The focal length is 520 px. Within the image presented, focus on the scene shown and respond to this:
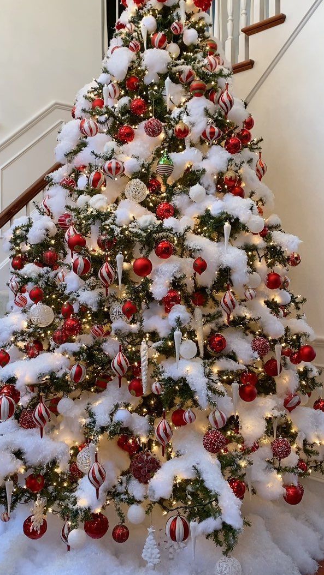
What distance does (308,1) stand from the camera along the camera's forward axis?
2.77 metres

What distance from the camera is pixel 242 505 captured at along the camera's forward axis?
7.71ft

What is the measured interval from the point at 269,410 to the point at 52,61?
10.9 feet

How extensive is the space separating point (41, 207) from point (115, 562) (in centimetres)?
162

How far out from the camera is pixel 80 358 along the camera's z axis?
2.17 meters

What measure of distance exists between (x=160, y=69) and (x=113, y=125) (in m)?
0.32

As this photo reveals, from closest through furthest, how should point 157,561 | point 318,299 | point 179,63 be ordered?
point 157,561, point 179,63, point 318,299

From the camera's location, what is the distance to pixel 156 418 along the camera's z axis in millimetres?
2221

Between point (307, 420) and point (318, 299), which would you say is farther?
point (318, 299)

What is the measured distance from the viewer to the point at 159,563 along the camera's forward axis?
6.75 ft

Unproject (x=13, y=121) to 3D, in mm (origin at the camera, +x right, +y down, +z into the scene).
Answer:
(-1133, -1269, 3929)

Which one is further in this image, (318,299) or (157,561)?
(318,299)

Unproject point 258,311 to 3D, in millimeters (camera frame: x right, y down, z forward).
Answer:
(410, 103, 2228)

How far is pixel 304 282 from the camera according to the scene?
9.28ft

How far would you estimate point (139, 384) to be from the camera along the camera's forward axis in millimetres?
2078

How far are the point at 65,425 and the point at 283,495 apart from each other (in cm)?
95

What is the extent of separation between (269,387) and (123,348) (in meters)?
0.67

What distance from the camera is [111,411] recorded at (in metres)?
2.07

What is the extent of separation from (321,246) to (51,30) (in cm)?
286

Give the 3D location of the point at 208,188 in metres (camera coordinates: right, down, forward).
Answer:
(0.20, -0.43, 2.24)

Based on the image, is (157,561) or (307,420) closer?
(157,561)

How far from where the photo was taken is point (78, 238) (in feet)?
6.95

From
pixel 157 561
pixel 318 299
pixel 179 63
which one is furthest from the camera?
pixel 318 299
